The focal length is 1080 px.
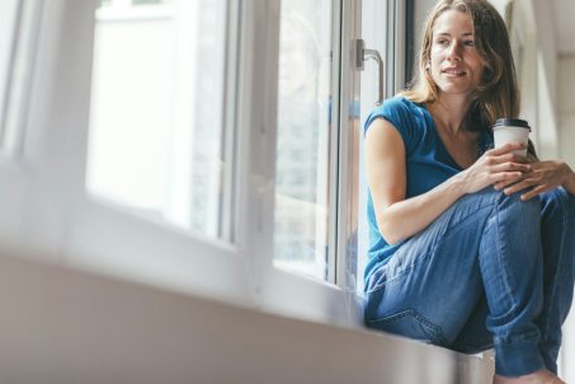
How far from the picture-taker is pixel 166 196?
40.3 inches

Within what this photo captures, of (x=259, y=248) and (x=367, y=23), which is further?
(x=367, y=23)

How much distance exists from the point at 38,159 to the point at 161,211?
0.27m

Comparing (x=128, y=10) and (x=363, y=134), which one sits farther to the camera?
(x=363, y=134)

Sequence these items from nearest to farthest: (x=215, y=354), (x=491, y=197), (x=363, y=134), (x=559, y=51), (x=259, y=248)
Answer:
(x=215, y=354) < (x=259, y=248) < (x=491, y=197) < (x=363, y=134) < (x=559, y=51)

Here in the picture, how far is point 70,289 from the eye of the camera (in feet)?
2.12

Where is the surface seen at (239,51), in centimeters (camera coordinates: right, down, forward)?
(-5, -16, 120)

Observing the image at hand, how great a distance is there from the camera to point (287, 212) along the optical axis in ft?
4.61

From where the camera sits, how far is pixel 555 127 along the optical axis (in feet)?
17.8

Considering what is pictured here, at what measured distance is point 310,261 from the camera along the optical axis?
59.9 inches

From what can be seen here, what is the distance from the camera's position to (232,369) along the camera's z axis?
35.9 inches

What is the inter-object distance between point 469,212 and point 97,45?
0.85 meters

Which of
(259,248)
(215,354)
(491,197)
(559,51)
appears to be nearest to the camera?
(215,354)

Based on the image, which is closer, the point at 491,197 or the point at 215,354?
the point at 215,354

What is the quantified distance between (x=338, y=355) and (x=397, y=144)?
0.57m

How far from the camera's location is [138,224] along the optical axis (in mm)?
888

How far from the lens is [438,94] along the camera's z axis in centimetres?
191

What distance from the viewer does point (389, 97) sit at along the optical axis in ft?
7.40

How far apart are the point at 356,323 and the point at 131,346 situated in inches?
36.9

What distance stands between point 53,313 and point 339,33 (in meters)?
1.10

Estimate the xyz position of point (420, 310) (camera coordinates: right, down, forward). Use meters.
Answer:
(0.20, 0.18, 1.63)

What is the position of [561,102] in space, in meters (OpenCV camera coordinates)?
(1.42, -0.46, 5.58)

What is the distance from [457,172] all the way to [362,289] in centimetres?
26
